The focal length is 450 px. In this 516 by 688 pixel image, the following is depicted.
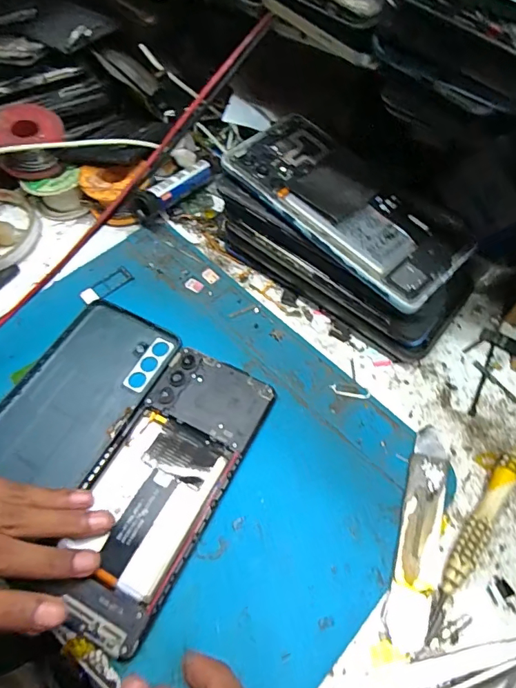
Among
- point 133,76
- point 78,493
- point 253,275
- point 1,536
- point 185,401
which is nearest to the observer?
point 1,536

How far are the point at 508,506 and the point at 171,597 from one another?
0.19 m

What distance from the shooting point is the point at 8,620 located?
0.628 feet

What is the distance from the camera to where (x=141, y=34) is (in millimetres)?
377

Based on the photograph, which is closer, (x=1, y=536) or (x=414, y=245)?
(x=1, y=536)

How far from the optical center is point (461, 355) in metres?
0.31

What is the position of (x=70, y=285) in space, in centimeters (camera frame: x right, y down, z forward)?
(-13.9, -4.5, 34.6)

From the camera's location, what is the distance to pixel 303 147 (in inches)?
11.77

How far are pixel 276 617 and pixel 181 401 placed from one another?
130 mm

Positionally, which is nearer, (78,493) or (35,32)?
(78,493)

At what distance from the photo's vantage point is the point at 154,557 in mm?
245

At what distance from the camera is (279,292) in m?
0.34

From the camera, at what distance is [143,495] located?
0.26 metres

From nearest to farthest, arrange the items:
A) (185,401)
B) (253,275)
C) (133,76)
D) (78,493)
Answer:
(78,493) → (185,401) → (253,275) → (133,76)

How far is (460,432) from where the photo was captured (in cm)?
28.2

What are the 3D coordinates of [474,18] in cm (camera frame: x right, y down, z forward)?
(7.6, -11.4, 15.0)

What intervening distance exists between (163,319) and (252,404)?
96mm

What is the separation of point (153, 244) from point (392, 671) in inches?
12.40

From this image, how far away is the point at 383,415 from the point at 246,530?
10.9 cm

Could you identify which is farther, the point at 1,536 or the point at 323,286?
the point at 323,286

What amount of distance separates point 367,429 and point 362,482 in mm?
33

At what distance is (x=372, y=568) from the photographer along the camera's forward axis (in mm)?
244

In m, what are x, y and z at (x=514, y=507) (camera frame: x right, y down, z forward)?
(0.151, 0.095, 0.259)
